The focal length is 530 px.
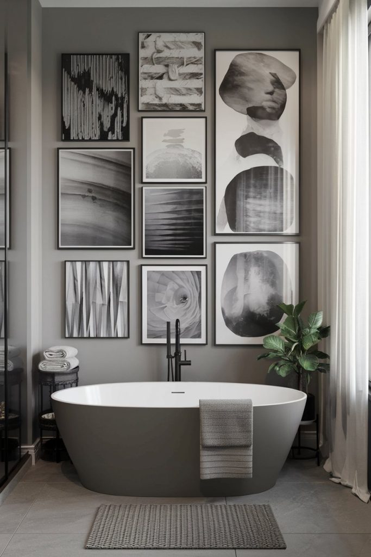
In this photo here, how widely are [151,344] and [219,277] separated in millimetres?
714

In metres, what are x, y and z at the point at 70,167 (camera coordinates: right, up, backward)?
(-0.87, 0.83, -4.01)

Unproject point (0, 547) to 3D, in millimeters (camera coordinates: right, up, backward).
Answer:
(-883, -1285, -2551)

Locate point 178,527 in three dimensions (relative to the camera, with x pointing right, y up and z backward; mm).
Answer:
(-36, -1268, -2721)

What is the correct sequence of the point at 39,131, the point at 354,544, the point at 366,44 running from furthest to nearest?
the point at 39,131 > the point at 366,44 > the point at 354,544

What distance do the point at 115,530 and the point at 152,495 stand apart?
412 mm

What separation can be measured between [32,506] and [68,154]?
7.95ft

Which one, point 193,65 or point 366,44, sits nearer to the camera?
point 366,44

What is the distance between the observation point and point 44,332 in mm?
4039

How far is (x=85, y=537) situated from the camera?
2.64 m

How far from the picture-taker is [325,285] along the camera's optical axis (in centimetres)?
375

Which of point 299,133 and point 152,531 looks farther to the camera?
point 299,133

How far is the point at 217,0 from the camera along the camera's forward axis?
3918mm

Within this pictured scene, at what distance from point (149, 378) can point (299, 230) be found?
5.19 feet

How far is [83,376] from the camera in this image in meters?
4.03

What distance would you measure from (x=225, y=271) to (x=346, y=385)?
124cm

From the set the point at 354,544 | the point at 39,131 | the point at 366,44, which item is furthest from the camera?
the point at 39,131

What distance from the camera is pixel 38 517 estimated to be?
2863 mm

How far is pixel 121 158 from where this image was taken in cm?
401

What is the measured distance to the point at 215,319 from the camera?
4004 mm

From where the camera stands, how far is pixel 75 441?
3.09 meters

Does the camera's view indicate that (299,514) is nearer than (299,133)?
Yes

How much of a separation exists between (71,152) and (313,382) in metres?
2.51
